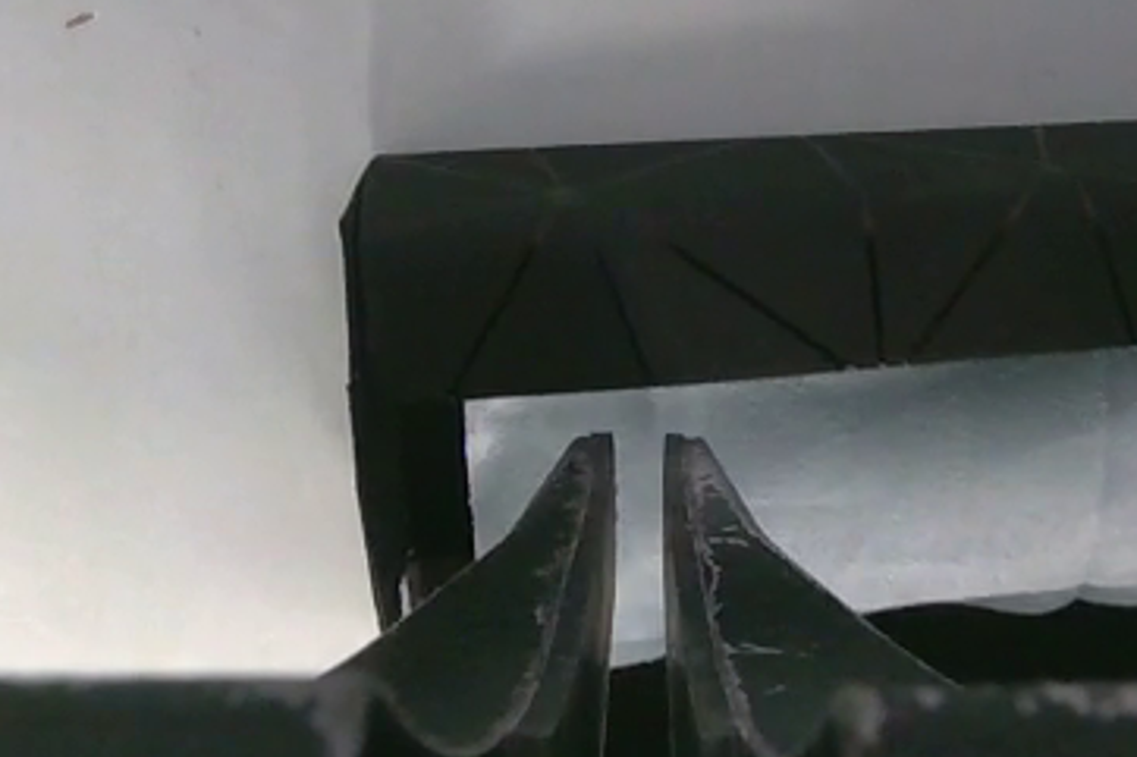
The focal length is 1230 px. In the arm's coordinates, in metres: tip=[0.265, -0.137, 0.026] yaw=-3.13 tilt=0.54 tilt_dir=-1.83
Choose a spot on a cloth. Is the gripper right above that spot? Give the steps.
Cloth: at (984, 472)
Where the gripper would land: (624, 408)
Error right in the picture ≈ 0.048 m
Error up in the picture ≈ -0.012 m
Picture right, in the arm's axes = (cos(yaw), sin(yaw)) = (cos(-3.13), sin(-3.13)) = (-1.000, -0.012)
Picture up, in the arm's axes = (-sin(yaw), cos(yaw)) = (0.012, -1.000)
Move = error right × picture right + error up × picture up = 0.048 × (-1.000, -0.012) + (-0.012) × (0.012, -1.000) = (-0.048, 0.011) m
Target = tip + move = (0.265, -0.137) + (-0.048, 0.011) = (0.217, -0.126) m
Distance to move = √((-0.048)² + 0.011²) = 0.049 m
Lined up (within 0.02 m)? 0.049 ≥ 0.02, so no
